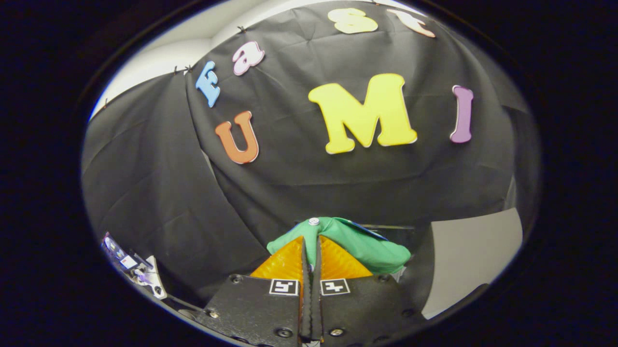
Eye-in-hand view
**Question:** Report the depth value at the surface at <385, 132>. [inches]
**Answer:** 19.7 inches

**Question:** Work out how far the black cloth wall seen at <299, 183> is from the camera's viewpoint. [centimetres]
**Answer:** 74.6 centimetres

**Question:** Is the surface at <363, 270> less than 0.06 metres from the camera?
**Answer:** no

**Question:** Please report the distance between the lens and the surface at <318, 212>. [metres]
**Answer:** 0.830 metres

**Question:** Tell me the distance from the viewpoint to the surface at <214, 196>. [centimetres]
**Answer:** 81.9 centimetres

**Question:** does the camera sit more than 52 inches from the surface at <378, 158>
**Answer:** no

